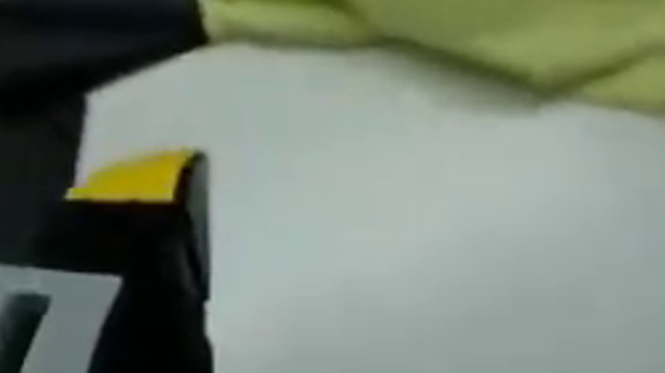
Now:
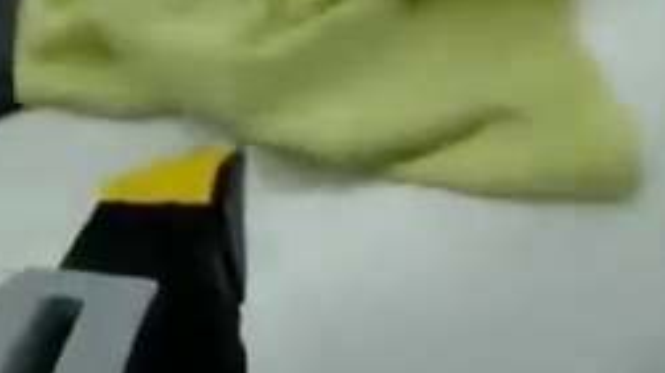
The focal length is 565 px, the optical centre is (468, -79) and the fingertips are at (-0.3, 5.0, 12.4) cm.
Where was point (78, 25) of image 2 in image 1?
out of view
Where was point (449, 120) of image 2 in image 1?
[616, 53]
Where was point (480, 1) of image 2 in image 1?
out of view
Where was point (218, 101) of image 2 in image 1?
[427, 34]
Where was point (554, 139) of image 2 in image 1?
out of view
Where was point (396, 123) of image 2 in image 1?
[578, 51]
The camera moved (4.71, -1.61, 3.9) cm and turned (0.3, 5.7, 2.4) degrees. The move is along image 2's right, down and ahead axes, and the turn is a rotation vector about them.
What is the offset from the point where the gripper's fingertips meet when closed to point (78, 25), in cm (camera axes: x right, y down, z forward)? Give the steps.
Same point in image 1: out of view, so can't triangulate
Estimated depth: about 17.5 cm
Right of the camera: about -14.9 cm
Down from the camera: about 4.0 cm
From the fingertips = (right, down, depth) - fingertips = (-14.9, 4.0, 17.5) - (-0.3, 5.0, 12.4) = (-14.6, -1.0, 5.1) cm
Would the fingertips close on that exact spot? no
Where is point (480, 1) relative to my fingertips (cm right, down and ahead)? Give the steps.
Same point in image 1: out of view, so can't triangulate
Estimated depth: about 22.3 cm
Right of the camera = (x - centre x) * depth / focal length = (480 - 468) * 22.3 / 565 = 0.5 cm
Down from the camera = (y - centre y) * depth / focal length = (1 - (-79)) * 22.3 / 565 = 3.2 cm
From the fingertips = (right, down, depth) - fingertips = (0.5, 3.2, 22.3) - (-0.3, 5.0, 12.4) = (0.8, -1.8, 9.9) cm
Would the fingertips close on that exact spot? no
